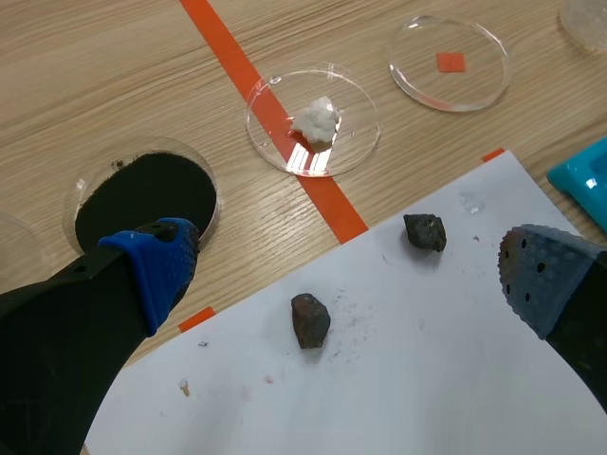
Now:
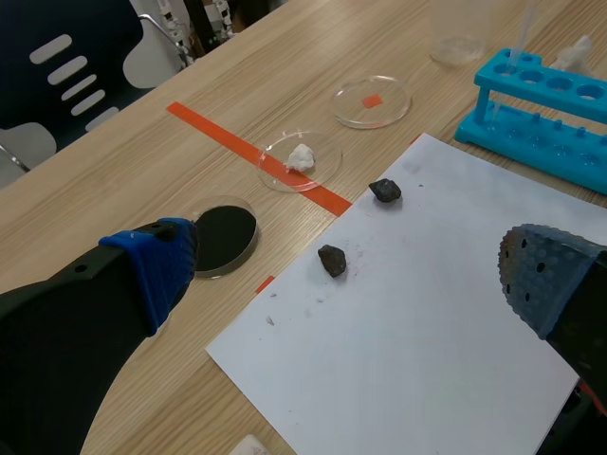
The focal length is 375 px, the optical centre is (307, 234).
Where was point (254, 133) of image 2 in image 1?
[262, 44]
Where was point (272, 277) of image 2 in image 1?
[212, 311]
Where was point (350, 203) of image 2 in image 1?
[365, 226]
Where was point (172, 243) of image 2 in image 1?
on the gripper
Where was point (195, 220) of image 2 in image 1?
[127, 163]
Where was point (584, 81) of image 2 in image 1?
out of view
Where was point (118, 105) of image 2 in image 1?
out of view
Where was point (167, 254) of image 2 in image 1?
on the gripper
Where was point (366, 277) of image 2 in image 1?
[350, 365]
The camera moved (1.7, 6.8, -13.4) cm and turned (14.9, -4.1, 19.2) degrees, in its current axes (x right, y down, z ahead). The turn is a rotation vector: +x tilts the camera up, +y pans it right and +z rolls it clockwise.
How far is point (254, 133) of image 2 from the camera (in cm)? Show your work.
In image 1: (262, 44)
Lens distortion: small
Corrected for the turn = (262, 44) rotated by (-14.9, 4.1, -19.2) degrees = (252, 172)
Shift in y = 172 - 133 = 39 px
Pixels from centre = 172 - 234 = -62 px
Depth = (focal length * move down - pixels from centre * move ahead) / shift = (375 * 6.8 - (-62) * (-13.4)) / 39 = (2550 - 830.8) / 39 = 1719.2 / 39 = 44.1 cm
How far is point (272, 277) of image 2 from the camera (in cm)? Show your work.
In image 1: (212, 311)
Lens distortion: small
Corrected for the turn = (212, 311) rotated by (-14.9, 4.1, -19.2) degrees = (282, 443)
Shift in y = 443 - 277 = 166 px
Pixels from centre = 443 - 234 = 209 px
Depth = (focal length * move down - pixels from centre * move ahead) / shift = (375 * 6.8 - 209 * (-13.4)) / 166 = (2550 - (-2800.6)) / 166 = 5350.6 / 166 = 32.2 cm
